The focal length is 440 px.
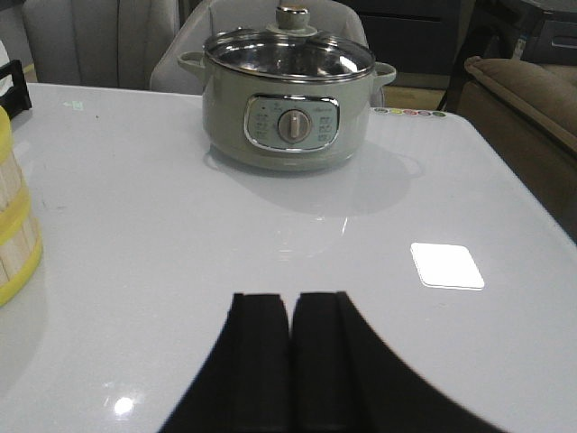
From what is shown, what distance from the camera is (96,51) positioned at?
143.3cm

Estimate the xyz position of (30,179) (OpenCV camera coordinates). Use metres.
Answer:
(-0.319, -0.034, 0.560)

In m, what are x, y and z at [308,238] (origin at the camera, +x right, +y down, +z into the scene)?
(0.026, 0.037, 0.501)

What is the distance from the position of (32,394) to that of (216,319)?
0.146 metres

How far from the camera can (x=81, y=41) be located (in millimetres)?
1416

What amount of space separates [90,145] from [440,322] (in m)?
0.523

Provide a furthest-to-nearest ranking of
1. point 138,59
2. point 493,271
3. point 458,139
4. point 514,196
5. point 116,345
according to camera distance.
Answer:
point 138,59
point 458,139
point 514,196
point 493,271
point 116,345

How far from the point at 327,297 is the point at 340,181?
50.8cm

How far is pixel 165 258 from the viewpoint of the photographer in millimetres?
458

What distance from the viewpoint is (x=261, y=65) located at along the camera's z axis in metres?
0.637

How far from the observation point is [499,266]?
1.600ft

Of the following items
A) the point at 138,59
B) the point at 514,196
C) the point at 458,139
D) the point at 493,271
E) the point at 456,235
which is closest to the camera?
the point at 493,271

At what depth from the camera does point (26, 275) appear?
410mm

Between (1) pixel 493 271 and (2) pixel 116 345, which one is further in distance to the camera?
(1) pixel 493 271

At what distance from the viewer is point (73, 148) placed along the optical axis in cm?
63.6

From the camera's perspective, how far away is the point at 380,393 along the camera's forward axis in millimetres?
78

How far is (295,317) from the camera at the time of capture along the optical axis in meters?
0.112

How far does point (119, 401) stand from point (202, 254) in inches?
6.72

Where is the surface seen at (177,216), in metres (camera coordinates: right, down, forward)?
(-0.127, 0.013, 0.519)

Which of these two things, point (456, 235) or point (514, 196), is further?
point (514, 196)

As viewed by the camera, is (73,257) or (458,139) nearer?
(73,257)

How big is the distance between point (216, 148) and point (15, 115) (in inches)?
12.89

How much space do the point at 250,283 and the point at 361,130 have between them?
295 millimetres
